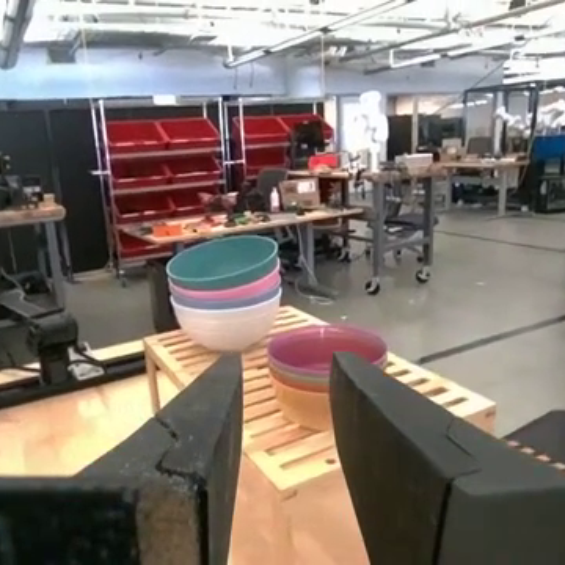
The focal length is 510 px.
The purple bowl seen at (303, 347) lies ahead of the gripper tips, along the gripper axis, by 384 mm.
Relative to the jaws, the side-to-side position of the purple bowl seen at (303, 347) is 62 mm right.
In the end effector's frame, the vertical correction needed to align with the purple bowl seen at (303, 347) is 195 mm down.
